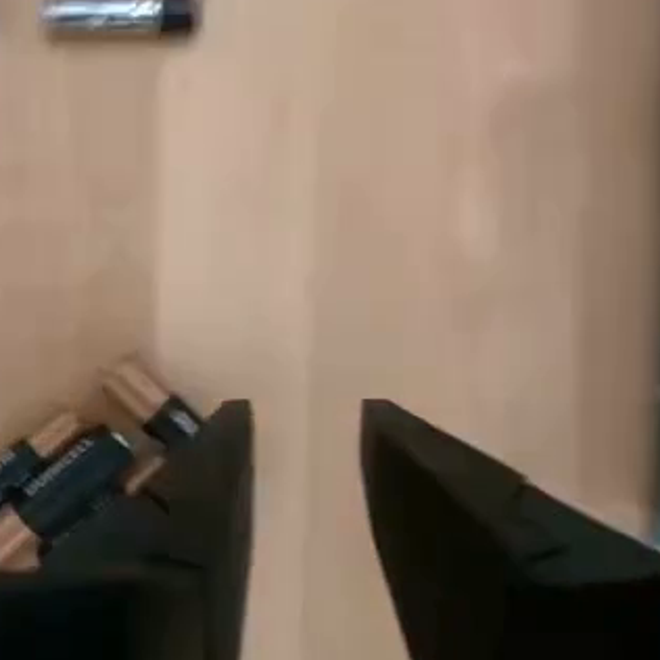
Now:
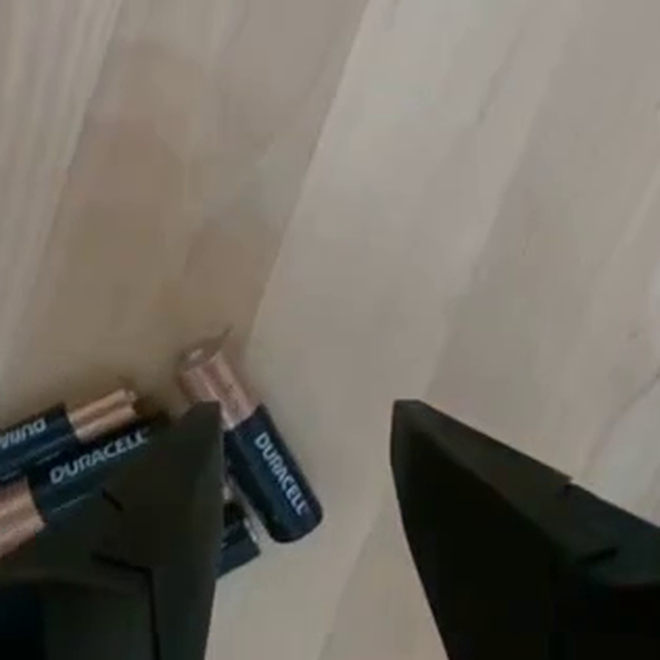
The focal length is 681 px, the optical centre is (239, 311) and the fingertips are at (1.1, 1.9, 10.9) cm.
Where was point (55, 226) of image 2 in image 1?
out of view
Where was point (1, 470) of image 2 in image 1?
out of view
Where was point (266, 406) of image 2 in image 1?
[177, 392]
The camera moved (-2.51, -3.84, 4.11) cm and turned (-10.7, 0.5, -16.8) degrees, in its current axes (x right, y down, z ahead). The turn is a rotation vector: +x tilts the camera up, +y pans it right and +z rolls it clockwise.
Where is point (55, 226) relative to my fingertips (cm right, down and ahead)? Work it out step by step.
Same point in image 1: out of view, so can't triangulate
Depth by eye ≈ 13.8 cm
Right of the camera = (x − centre x) × depth ÷ focal length = (55 − 239) × 13.8 ÷ 681 = -3.7 cm
Down from the camera = (y − centre y) × depth ÷ focal length = (226 − 311) × 13.8 ÷ 681 = -1.7 cm
Offset = (right, down, depth) − fingertips = (-3.7, -1.7, 13.8) − (1.1, 1.9, 10.9) = (-4.8, -3.6, 2.9) cm
Would the fingertips close on that exact spot? no
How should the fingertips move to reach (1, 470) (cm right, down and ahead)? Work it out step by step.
Same point in image 1: out of view, so can't triangulate
Depth by eye ≈ 13.9 cm
Right of the camera = (x − centre x) × depth ÷ focal length = (1 − 239) × 13.9 ÷ 681 = -4.9 cm
Down from the camera = (y − centre y) × depth ÷ focal length = (470 − 311) × 13.9 ÷ 681 = 3.2 cm
Offset = (right, down, depth) − fingertips = (-4.9, 3.2, 13.9) − (1.1, 1.9, 10.9) = (-6.0, 1.3, 3.0) cm
Would the fingertips close on that exact spot? no
